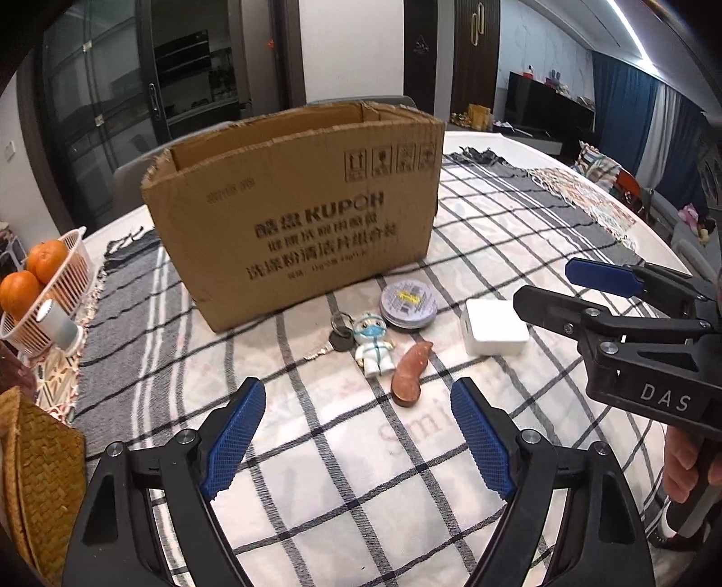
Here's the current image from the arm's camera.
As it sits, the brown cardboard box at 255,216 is 15.1 centimeters tall.
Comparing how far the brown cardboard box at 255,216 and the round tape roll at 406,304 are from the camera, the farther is the round tape roll.
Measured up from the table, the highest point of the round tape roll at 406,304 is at 1.9 centimeters.
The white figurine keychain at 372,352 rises 2.5 centimeters from the table.
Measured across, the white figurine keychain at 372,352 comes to 2.7 centimeters.
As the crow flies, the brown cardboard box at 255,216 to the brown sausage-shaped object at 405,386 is 15.8 centimeters.
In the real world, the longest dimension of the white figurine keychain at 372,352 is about 4.8 centimeters.
